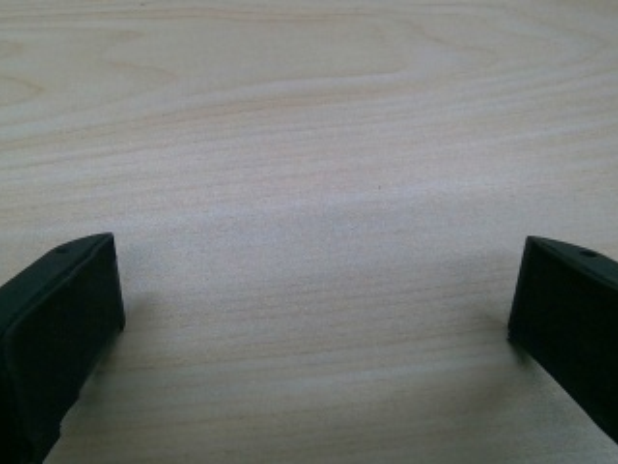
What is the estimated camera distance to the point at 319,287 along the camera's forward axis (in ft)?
0.347

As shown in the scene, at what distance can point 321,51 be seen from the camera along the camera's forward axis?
0.142 m

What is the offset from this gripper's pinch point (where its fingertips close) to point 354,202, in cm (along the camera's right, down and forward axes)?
(1.1, -1.6, 0.3)

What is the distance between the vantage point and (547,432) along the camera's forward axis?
0.094m

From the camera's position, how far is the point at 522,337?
94 mm

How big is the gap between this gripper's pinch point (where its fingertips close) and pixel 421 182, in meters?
0.038

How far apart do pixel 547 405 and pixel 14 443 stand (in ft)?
0.339

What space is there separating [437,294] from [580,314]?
35 millimetres

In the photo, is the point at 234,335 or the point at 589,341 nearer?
the point at 589,341

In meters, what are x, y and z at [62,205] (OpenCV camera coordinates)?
(-0.068, -0.007, 0.111)

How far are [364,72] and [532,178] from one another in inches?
2.38

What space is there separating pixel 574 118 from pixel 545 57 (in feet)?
0.088

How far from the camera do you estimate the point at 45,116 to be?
0.407 feet

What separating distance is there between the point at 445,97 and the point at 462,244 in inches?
2.01

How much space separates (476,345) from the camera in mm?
102

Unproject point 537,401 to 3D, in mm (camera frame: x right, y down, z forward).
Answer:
(51, 38, 97)

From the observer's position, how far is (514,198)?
121 mm

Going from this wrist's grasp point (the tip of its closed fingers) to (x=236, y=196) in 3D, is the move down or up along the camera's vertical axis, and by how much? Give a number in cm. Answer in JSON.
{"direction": "up", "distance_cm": 1.7}

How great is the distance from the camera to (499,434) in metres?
0.093

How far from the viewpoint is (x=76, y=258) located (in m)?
0.072

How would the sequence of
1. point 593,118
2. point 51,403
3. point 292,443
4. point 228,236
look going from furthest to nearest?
point 593,118
point 228,236
point 292,443
point 51,403

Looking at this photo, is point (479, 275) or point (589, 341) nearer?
point (589, 341)

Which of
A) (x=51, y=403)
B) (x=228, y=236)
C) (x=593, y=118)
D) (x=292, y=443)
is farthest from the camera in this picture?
(x=593, y=118)

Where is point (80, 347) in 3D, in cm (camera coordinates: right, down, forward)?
(-4.0, 2.0, 7.1)

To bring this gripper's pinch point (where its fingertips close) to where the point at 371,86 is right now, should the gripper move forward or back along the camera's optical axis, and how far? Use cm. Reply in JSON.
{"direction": "forward", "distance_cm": 2.2}

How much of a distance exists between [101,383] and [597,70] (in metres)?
0.175
